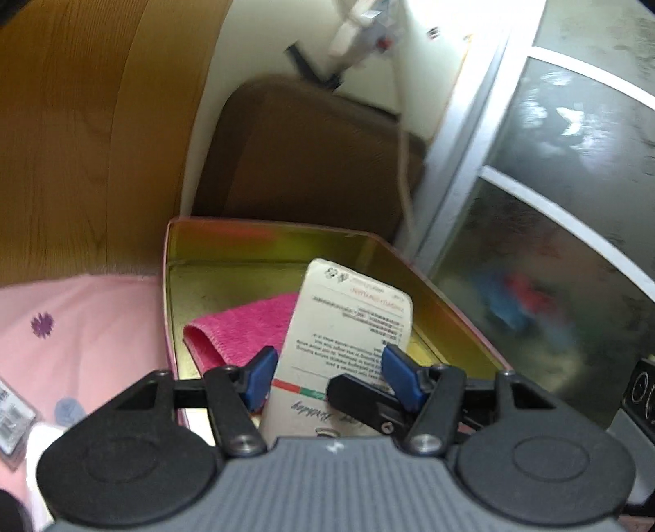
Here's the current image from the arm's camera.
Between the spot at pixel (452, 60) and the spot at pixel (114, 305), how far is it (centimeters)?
61.9 cm

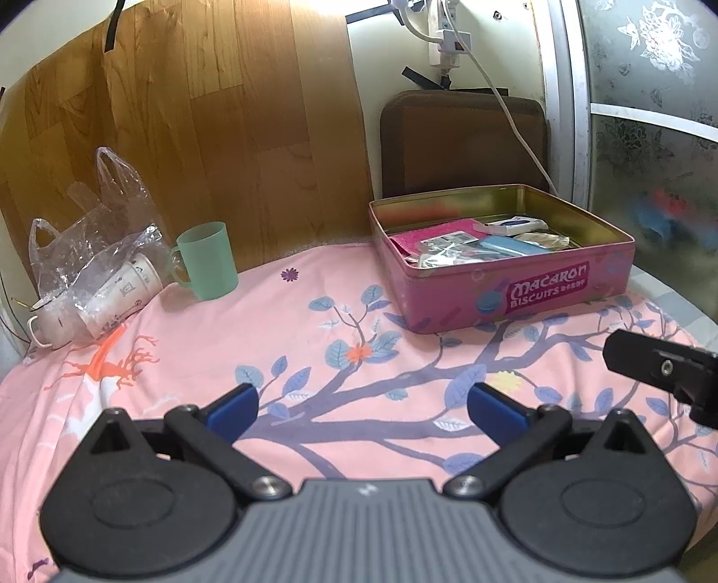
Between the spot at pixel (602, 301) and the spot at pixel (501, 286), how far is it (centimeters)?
15.4 cm

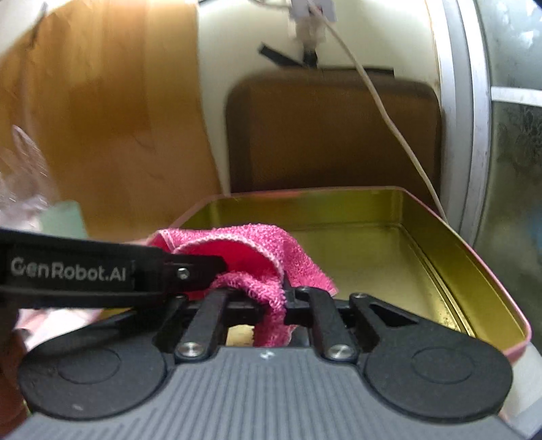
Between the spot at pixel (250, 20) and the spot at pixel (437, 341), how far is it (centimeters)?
42.9 cm

